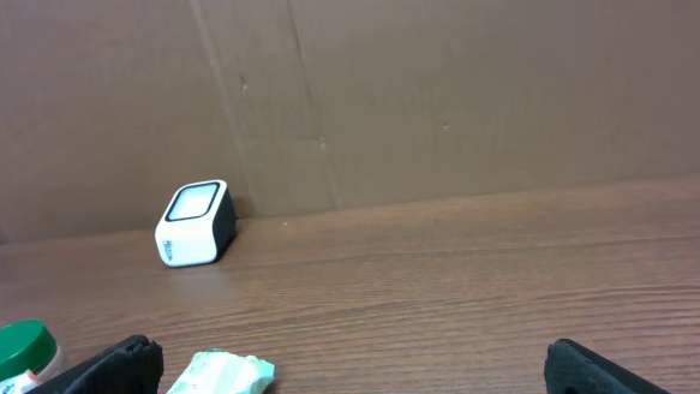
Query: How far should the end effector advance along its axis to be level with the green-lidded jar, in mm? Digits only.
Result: 162
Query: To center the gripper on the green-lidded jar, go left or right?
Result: left
